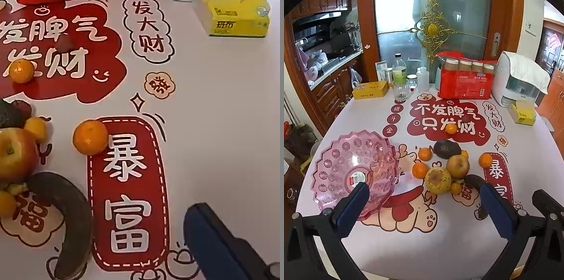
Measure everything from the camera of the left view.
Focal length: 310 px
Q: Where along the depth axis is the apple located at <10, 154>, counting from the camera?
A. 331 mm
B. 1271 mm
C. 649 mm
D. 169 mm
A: A
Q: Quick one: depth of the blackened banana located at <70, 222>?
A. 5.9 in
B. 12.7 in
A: B
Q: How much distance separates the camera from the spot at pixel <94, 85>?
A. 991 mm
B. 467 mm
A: B
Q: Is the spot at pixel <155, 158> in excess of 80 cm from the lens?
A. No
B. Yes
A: A
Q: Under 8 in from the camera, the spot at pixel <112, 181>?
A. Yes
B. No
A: B
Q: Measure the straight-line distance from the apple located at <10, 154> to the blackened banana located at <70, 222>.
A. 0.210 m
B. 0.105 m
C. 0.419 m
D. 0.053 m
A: B
